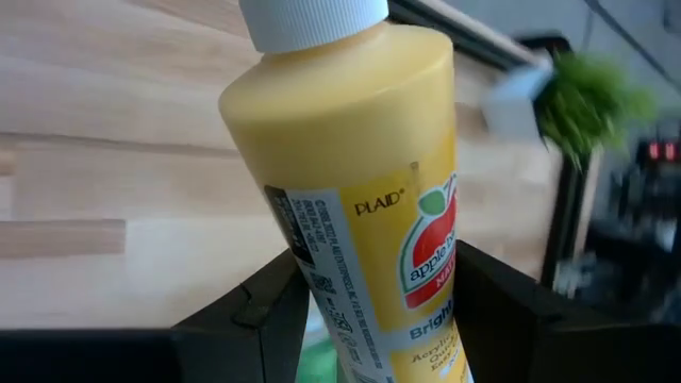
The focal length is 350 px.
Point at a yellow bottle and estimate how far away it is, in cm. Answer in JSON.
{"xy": [336, 111], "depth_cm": 5.6}
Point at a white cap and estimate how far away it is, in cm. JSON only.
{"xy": [292, 25], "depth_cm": 5.8}
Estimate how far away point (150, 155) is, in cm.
22.7
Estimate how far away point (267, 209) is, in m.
0.28
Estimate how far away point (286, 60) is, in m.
0.07
